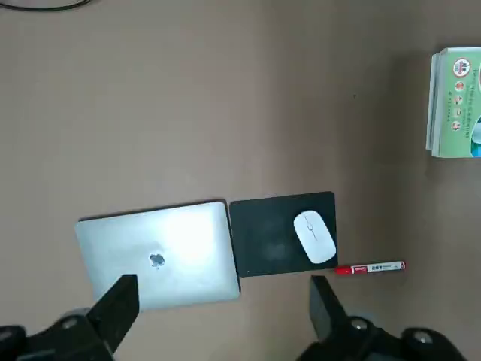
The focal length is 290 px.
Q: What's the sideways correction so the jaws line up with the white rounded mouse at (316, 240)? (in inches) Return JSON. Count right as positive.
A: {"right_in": 5.8}
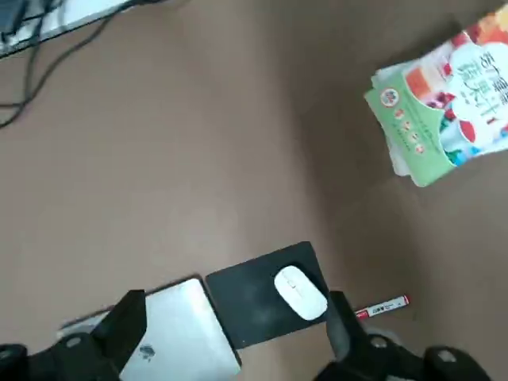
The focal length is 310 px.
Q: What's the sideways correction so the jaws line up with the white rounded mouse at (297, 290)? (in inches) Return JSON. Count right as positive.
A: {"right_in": 3.0}
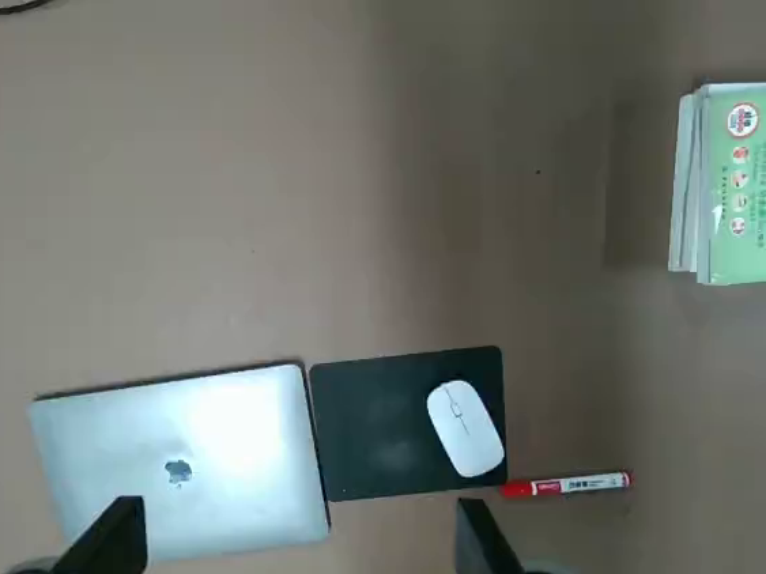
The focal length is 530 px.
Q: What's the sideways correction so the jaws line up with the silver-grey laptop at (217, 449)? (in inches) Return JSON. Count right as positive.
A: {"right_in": -5.0}
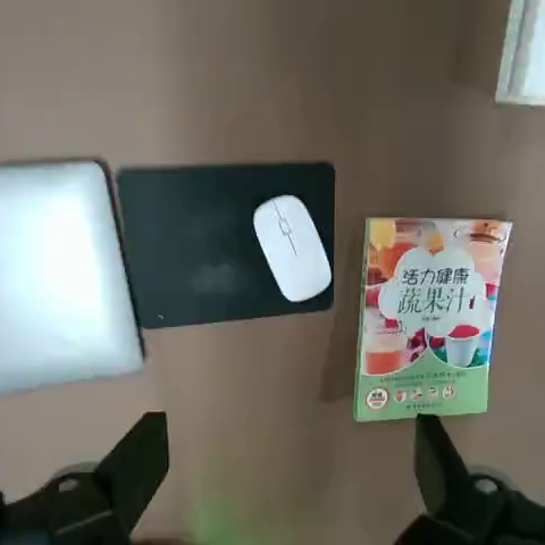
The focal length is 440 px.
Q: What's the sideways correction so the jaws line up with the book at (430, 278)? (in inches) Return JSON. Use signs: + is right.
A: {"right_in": 5.2}
